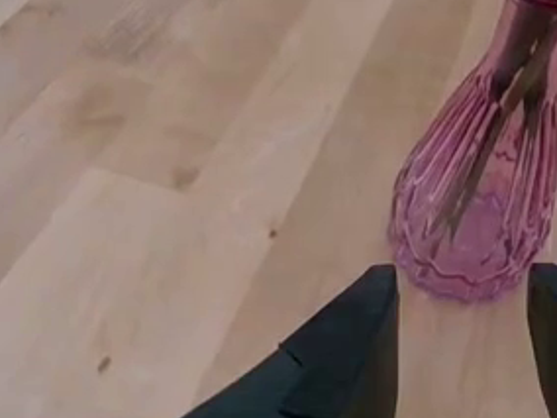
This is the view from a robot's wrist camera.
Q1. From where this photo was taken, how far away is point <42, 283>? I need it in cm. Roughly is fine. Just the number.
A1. 29

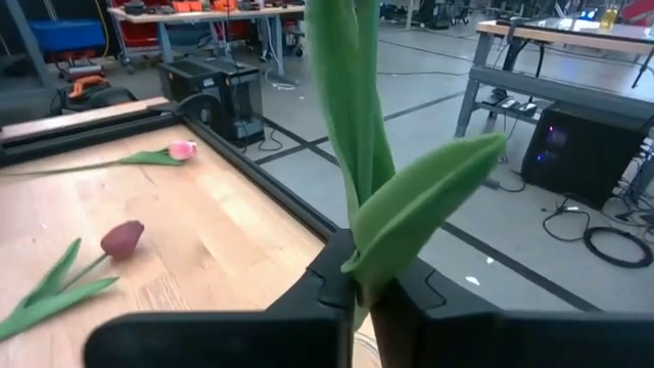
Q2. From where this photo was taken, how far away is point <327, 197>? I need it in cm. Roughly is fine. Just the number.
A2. 187

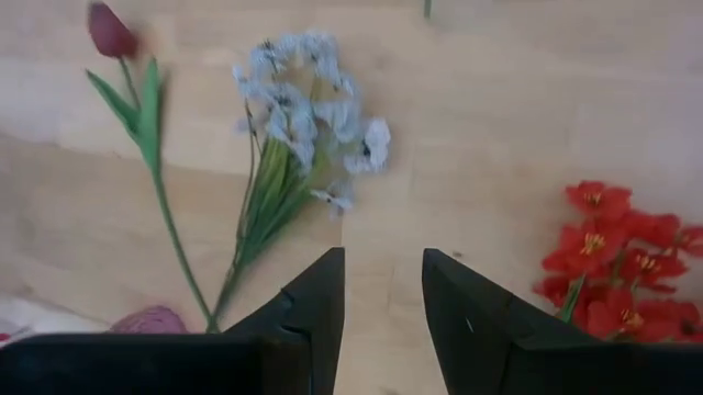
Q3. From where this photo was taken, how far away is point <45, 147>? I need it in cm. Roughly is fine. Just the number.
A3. 41

